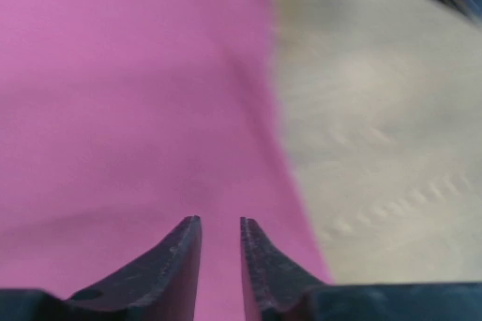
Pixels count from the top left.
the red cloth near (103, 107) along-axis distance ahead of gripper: 0.07 m
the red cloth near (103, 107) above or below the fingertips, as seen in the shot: above
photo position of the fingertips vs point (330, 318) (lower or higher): higher
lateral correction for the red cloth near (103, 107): left
